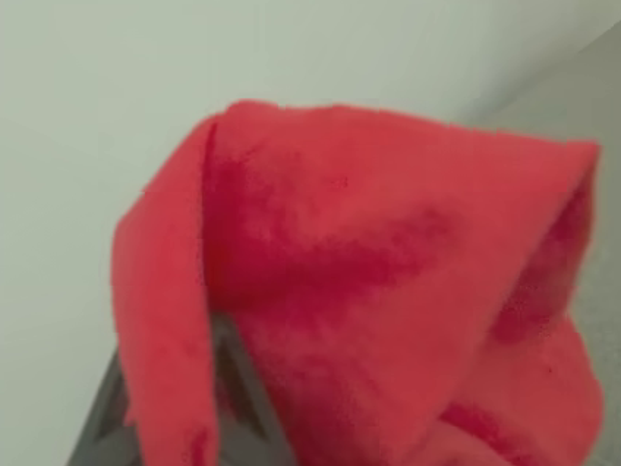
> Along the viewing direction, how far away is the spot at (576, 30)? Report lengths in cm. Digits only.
130.3
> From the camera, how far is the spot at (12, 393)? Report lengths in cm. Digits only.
55.2
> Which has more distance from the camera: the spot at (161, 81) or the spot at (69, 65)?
spot at (161, 81)
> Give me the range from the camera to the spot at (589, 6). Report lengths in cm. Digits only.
132.1
